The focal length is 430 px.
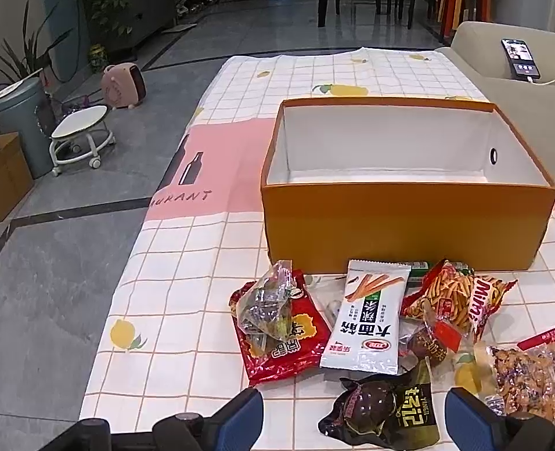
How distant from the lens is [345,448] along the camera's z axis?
0.994ft

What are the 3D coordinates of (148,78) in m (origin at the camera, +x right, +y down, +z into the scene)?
(-0.814, -0.921, 2.500)

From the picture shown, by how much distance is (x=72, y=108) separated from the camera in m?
2.215

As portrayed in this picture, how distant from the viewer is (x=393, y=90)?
2.837 ft

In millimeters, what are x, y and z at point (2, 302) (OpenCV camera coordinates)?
(-839, 187, 1099)

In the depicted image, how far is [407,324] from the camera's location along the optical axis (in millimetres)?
392

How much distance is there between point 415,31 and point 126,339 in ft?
10.907

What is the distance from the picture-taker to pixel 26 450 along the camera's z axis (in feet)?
2.404

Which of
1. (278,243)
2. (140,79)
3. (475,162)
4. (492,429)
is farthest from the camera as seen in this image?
(140,79)

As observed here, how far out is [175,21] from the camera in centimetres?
377.2

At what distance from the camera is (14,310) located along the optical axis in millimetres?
1068

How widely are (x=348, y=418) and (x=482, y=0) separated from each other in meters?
2.891

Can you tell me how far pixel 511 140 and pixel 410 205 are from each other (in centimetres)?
20.6

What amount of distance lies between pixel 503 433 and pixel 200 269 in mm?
427

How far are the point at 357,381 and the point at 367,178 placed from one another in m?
0.328

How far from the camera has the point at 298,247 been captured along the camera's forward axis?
439mm

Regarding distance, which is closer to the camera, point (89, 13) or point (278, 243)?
point (278, 243)

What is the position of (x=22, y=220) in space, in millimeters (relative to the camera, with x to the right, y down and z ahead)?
(-964, -58, 1430)

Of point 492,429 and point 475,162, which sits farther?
point 475,162

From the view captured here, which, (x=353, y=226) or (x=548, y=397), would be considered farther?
(x=353, y=226)

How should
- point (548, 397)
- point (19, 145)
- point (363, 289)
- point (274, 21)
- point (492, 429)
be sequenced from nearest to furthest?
point (492, 429) < point (548, 397) < point (363, 289) < point (19, 145) < point (274, 21)

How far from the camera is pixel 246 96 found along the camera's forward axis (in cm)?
90.3

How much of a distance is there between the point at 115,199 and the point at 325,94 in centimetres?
86.7
